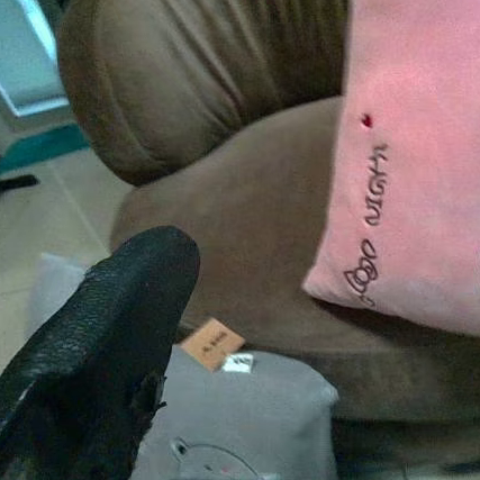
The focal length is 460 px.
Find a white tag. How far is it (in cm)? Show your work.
Pixel: (237, 361)
Edge pixels: (224, 363), (253, 363)
Apparent span = 253 - 224 = 29 px
Physical span ≈ 2.7 cm
Depth = focal length · physical span / apparent span = 460 · 2.7 / 29 = 42.8 cm
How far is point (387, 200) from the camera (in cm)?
31.6
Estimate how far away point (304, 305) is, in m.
0.43
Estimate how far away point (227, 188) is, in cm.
58.0
